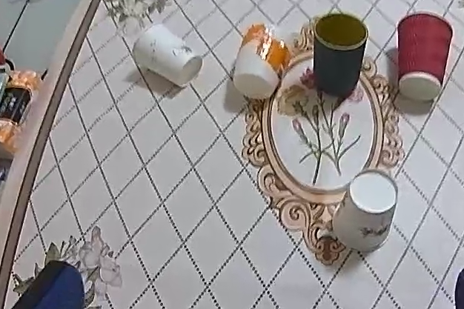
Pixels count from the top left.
> If the red cup at pixel column 422, row 55 is to end up where the dark green cup at pixel column 340, row 54 is now, must it go right or left in the camera view?
[a] left
[b] right
[a] left
> The red cup at pixel column 422, row 55 gets reached by a sideways scan starting at the image centre if the scan goes which way, left or right?
[a] left
[b] right
[b] right
> Would lifting the dark green cup at pixel column 340, row 54 straight up in the picture leave it on the left side of the image?
[a] yes
[b] no
[b] no
